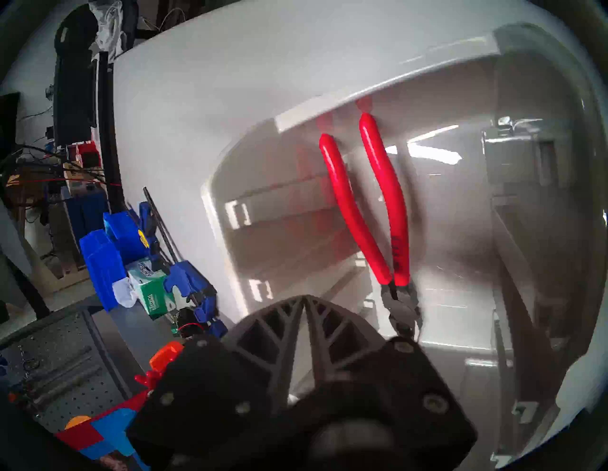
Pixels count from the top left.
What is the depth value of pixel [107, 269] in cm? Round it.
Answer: 49
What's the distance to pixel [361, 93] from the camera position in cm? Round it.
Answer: 11
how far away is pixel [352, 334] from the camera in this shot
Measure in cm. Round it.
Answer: 9
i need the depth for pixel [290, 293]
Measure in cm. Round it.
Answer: 15
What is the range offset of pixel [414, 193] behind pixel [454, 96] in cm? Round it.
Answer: 6
